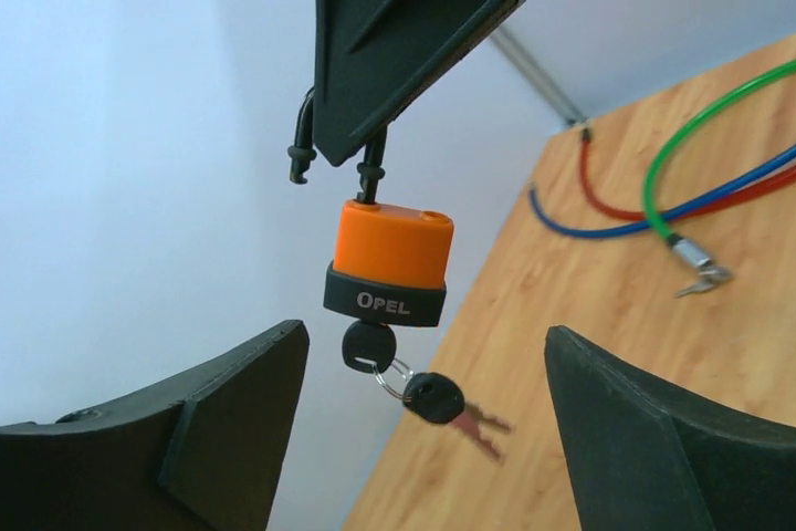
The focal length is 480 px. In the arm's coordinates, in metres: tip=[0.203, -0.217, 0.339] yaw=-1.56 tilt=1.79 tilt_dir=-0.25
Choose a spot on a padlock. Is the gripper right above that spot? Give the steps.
Padlock: pixel (384, 282)
Spot straight below the gripper: below the picture
Error right in the picture ~ -0.009 m
Error up in the picture ~ 0.028 m
Picture right, in the arm's axes = (cos(yaw), sin(yaw)) = (cos(-1.56), sin(-1.56)) = (0.011, -1.000)
Picture up, in the arm's axes = (-sin(yaw), cos(yaw)) = (1.000, 0.011)
Move = error right * picture right + error up * picture up = -0.009 * (0.011, -1.000) + 0.028 * (1.000, 0.011) = (0.028, 0.009) m
New position = tip + move = (0.203, -0.217) + (0.028, 0.009) = (0.231, -0.208) m
Length of the move = sqrt(0.028**2 + 0.009**2) = 0.029 m
Lined up (within 0.02 m)? 0.029 >= 0.02, so no
